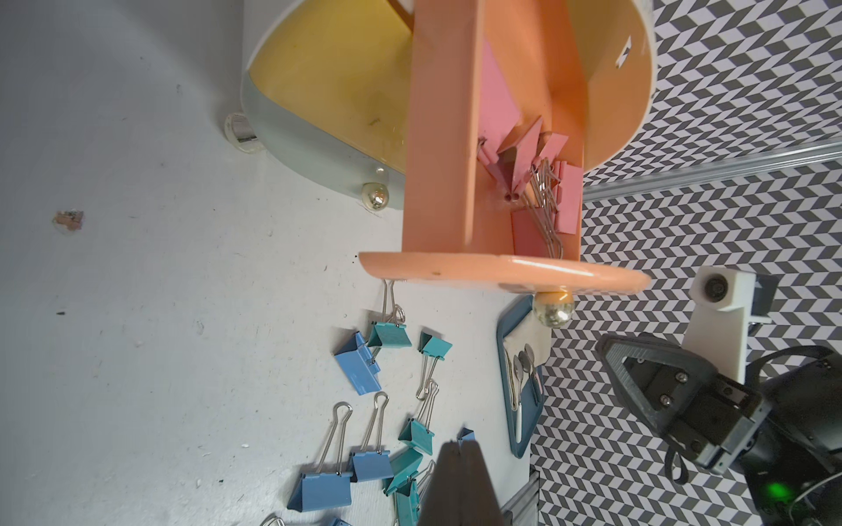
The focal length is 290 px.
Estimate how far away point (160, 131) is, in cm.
18.2
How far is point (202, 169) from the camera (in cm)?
19.9
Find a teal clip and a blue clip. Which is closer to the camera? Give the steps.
Teal clip: pixel (408, 461), depth ≈ 34.3 cm
Blue clip: pixel (355, 358), depth ≈ 27.9 cm
Depths: 27.9 < 34.3
Answer: blue clip
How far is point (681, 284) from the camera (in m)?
0.716
